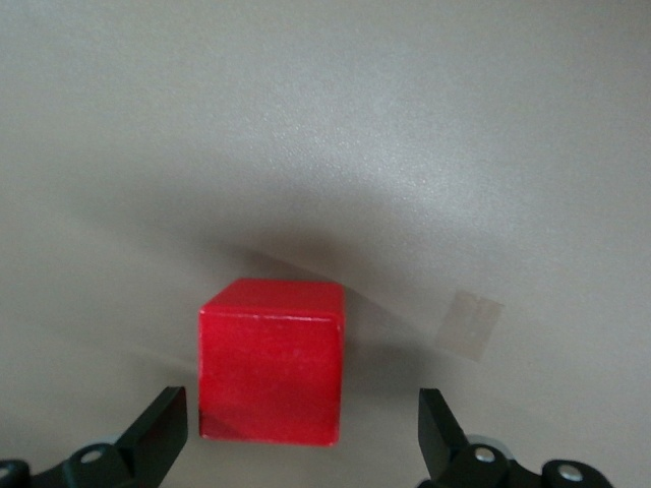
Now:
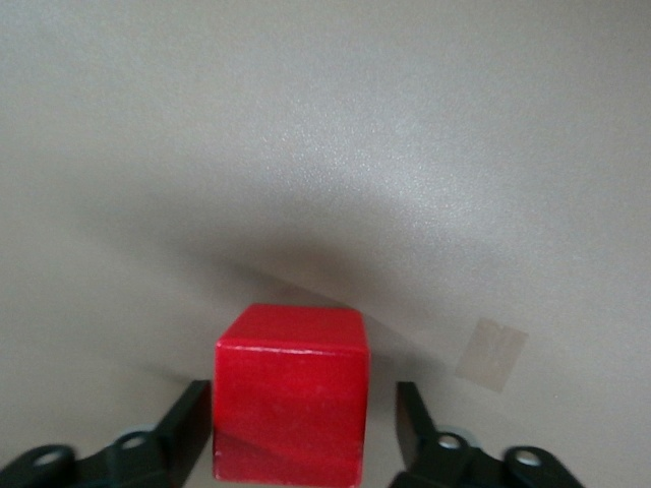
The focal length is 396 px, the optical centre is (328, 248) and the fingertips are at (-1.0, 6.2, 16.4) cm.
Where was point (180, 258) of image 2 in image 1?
[170, 237]
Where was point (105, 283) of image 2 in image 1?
[98, 261]
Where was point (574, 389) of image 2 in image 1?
[548, 358]
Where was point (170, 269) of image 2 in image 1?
[161, 248]
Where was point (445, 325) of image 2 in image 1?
[424, 297]
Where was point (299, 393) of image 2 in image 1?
[278, 356]
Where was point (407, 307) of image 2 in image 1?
[389, 281]
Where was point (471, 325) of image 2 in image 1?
[449, 297]
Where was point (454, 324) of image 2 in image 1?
[433, 296]
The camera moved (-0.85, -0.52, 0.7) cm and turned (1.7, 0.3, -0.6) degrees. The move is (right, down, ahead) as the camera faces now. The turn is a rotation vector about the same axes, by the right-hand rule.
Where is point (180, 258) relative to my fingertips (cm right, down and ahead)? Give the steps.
Same point in image 1: (170, 237)
Lens distortion: small, but the parallax is too slight for a reliable depth
Depth ≈ 16.9 cm
Right of the camera = (x − centre x) × depth / focal length = (180 − 328) × 16.9 / 396 = -6.3 cm
Down from the camera = (y − centre y) × depth / focal length = (258 − 248) × 16.9 / 396 = 0.4 cm
From the fingertips = (right, down, depth) − fingertips = (-6.3, 0.4, 16.9) − (-1.0, 6.2, 16.4) = (-5.3, -5.8, 0.5) cm
Between the fingers? no
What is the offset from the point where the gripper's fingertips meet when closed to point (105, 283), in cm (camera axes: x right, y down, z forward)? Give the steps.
Same point in image 1: (98, 261)
Lens distortion: small
With the camera's turn undone = (98, 261) rotated by (-1.7, -0.3, 0.6) degrees = (95, 270)
Shift in y = 270 − 283 = -13 px
Pixels from centre = 270 − 248 = 22 px
Depth = (focal length × move down − pixels from centre × move ahead) / shift = (396 × (-0.52) − 22 × 0.7) / (-13) = (-205.92 − 15.4) / (-13) = -221.32 / (-13) = 17.0 cm
Right of the camera = (x − centre x) × depth / focal length = (105 − 328) × 17.0 / 396 = -9.6 cm
Down from the camera = (y − centre y) × depth / focal length = (283 − 248) × 17.0 / 396 = 1.5 cm
From the fingertips = (right, down, depth) − fingertips = (-9.6, 1.5, 17.0) − (-1.0, 6.2, 16.4) = (-8.6, -4.7, 0.6) cm
Between the fingers? no
